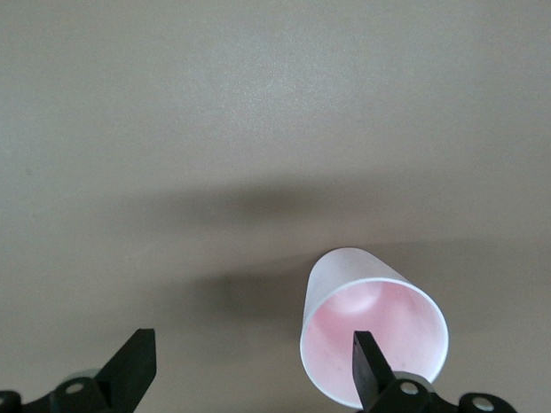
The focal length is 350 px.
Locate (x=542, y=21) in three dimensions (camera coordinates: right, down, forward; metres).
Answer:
(0.172, -0.119, 0.221)

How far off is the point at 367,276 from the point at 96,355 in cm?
22.3

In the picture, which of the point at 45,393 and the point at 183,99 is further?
the point at 45,393

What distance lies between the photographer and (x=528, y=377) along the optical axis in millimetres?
267

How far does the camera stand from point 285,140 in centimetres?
23.6

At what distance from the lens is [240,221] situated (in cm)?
24.6

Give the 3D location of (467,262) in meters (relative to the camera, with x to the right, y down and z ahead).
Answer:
(0.141, 0.042, 0.251)

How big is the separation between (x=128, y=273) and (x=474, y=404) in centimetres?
22.9

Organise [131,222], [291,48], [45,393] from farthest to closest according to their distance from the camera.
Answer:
1. [45,393]
2. [131,222]
3. [291,48]

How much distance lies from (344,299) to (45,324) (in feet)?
0.753

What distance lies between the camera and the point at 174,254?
0.251 meters

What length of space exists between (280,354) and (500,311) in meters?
0.171

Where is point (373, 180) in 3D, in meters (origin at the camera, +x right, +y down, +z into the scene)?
(0.068, -0.018, 0.241)

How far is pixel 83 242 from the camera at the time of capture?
0.250 m

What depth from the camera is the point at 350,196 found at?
243 millimetres

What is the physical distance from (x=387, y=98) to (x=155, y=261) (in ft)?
0.656

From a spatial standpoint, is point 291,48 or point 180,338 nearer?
point 291,48

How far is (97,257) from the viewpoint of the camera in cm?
25.2

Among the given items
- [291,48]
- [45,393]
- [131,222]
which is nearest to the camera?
[291,48]

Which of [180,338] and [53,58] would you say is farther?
[180,338]

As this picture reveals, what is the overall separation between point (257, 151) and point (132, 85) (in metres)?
0.094

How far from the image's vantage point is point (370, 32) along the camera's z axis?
223 mm

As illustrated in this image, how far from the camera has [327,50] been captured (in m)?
0.225
